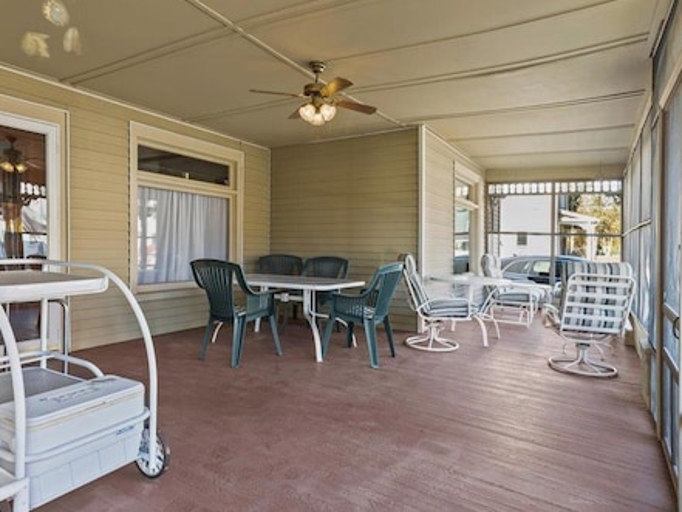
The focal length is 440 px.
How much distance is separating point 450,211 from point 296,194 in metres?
2.54

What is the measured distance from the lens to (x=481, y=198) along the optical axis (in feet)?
30.5

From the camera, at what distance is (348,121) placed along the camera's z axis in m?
5.79

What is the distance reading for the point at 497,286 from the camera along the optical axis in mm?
5805

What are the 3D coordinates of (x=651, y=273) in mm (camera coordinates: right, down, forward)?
(2478, 134, 3471)

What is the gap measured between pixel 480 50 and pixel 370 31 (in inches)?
38.4

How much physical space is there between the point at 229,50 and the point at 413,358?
3407mm

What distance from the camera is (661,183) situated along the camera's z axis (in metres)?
2.82

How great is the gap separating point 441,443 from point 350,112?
13.1 ft

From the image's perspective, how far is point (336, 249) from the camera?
22.1 feet

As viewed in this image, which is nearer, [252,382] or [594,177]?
[252,382]

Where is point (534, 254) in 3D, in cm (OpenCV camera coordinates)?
(422, -4, 952)

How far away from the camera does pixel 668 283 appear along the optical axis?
259cm

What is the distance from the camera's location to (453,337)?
18.8ft

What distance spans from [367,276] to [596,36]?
13.3 ft

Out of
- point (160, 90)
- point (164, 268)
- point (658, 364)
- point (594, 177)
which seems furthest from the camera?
point (594, 177)

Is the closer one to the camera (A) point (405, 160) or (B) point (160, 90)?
(B) point (160, 90)

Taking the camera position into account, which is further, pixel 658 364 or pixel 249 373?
pixel 249 373

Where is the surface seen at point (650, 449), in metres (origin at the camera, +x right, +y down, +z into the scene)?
(1.83, 1.14, 2.58)

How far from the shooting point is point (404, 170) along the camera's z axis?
6.18 m

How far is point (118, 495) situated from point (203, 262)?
99.6 inches

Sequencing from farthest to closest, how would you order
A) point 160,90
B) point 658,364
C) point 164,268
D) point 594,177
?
1. point 594,177
2. point 164,268
3. point 160,90
4. point 658,364

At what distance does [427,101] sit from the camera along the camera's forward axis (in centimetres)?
495
